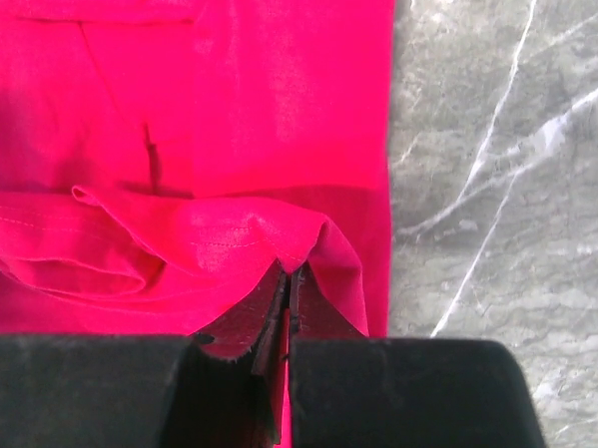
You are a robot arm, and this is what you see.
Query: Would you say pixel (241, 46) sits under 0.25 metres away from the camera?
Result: Yes.
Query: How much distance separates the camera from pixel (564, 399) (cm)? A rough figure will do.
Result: Roughly 21 centimetres from the viewpoint.
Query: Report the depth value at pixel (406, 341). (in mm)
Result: Roughly 34 millimetres from the viewpoint.
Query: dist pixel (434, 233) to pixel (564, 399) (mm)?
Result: It comes to 122 millimetres.
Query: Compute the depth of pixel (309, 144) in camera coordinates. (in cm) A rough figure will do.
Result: Estimated at 18 centimetres.
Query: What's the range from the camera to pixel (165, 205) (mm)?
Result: I'd say 180 millimetres.
